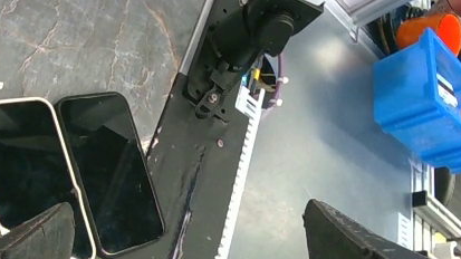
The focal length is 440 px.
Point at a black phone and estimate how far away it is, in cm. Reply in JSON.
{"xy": [108, 169], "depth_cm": 40.0}
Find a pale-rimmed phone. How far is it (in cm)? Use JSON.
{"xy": [21, 169], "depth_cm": 35.0}
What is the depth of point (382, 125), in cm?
75.2
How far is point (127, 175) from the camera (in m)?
0.41
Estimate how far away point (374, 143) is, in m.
0.73
